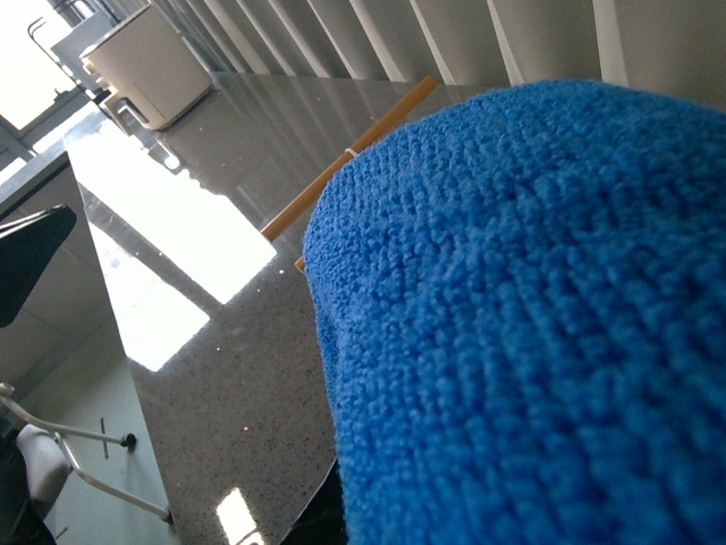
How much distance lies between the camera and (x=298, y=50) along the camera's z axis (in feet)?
3.68

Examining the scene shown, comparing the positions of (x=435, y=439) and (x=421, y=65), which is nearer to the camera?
(x=435, y=439)

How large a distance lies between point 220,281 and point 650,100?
69.2cm

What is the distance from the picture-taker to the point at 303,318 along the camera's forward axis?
0.55 meters

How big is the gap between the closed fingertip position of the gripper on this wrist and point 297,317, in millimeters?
469

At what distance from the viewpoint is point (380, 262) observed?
0.238 ft

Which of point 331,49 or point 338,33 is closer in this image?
point 338,33

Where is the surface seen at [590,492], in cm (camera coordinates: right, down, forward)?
(2.5, 2.3, 4.8)

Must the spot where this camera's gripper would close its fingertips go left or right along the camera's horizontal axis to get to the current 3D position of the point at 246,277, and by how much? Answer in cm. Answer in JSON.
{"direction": "left", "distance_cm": 18.3}

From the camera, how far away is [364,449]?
6.4 cm

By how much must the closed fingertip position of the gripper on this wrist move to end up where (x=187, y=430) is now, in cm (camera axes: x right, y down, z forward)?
(-21.3, 15.6, 42.5)

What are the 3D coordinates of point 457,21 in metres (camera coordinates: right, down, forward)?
(0.136, -0.368, 0.642)

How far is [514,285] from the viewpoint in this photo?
6.5cm

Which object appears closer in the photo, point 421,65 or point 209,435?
point 209,435

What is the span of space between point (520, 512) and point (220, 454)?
485mm

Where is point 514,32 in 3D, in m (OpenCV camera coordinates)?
(0.196, -0.318, 0.579)

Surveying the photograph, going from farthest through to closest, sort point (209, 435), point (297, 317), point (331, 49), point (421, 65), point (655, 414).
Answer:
point (331, 49) > point (421, 65) > point (297, 317) > point (209, 435) > point (655, 414)

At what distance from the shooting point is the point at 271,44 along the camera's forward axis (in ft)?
3.83

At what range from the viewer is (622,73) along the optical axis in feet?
1.66

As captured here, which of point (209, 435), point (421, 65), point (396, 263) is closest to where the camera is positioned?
point (396, 263)

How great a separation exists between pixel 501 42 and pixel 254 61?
99.6 centimetres

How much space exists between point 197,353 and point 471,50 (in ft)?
1.95

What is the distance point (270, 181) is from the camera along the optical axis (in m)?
0.87

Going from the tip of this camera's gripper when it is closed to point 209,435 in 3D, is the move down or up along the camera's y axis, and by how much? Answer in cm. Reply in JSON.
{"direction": "down", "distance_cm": 15.4}

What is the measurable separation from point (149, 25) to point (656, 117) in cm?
164.2

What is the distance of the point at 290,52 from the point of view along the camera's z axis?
115.3 cm

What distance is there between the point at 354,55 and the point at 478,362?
95.9 cm
